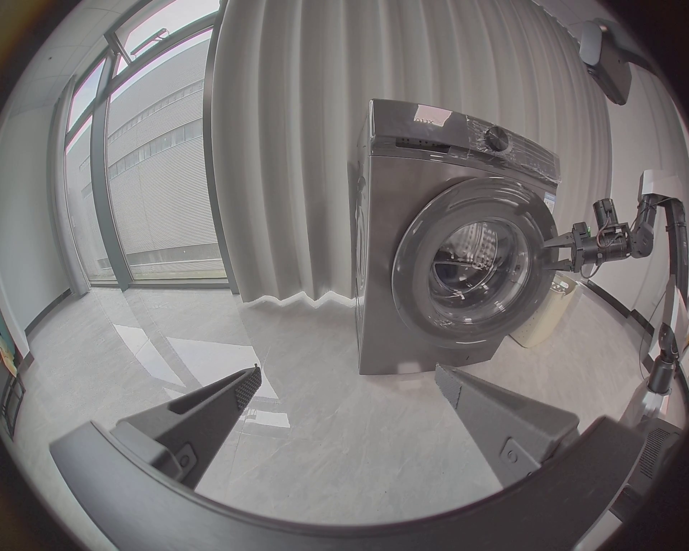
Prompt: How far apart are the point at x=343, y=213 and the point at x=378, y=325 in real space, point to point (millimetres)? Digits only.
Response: 569

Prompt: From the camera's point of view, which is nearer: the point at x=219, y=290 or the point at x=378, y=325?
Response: point at x=378, y=325

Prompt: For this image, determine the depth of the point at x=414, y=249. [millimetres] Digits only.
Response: 405

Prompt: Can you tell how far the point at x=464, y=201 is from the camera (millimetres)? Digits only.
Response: 372

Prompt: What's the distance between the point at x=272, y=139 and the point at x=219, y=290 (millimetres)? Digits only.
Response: 1095

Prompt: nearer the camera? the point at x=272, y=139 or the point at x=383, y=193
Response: point at x=383, y=193

